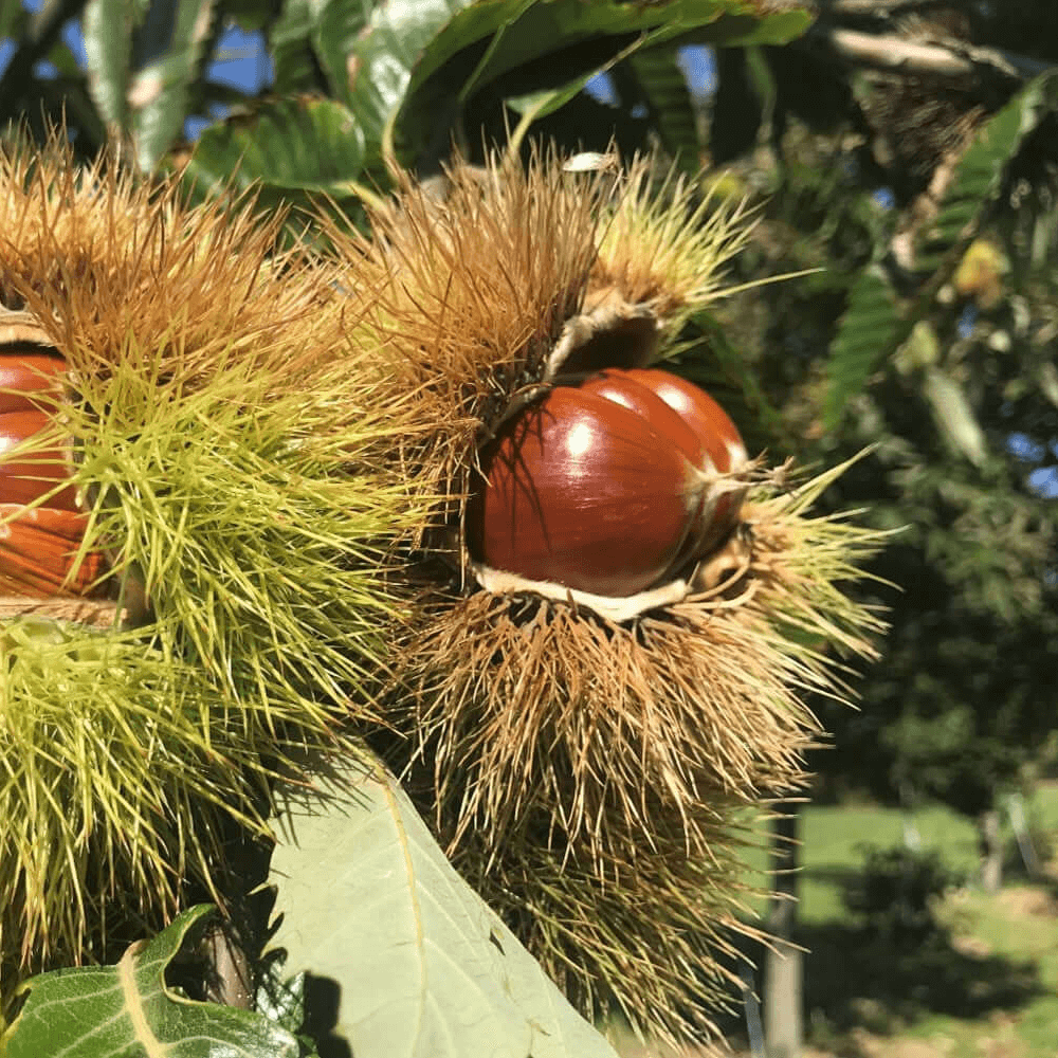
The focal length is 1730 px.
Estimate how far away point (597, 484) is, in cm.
19.7
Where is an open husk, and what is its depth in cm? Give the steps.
Location: (572, 677)
Edges: (503, 163), (674, 1033)
Size in the image = √((674 - 503)² + (1033 - 163)²) = 887 px
Physical size ≈ 10.3 cm
Depth = focal length × physical size / size in the image = 1730 × 10.3 / 887 = 20.1 cm
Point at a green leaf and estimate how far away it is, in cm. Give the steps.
Location: (284, 151)
Edges: (190, 158), (362, 145)
Size in the image = √((362 - 190)² + (158 - 145)²) = 172 px
Physical size ≈ 2.4 cm
Depth = focal length × physical size / size in the image = 1730 × 2.4 / 172 = 24.1 cm
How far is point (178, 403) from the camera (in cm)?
17.8
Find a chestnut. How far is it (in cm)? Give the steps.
Location: (605, 484)
Edges: (466, 530), (741, 439)
Size in the image = √((741 - 466)² + (530 - 439)²) = 290 px
Physical size ≈ 3.3 cm
Depth = focal length × physical size / size in the image = 1730 × 3.3 / 290 = 19.7 cm
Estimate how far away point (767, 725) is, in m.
0.203
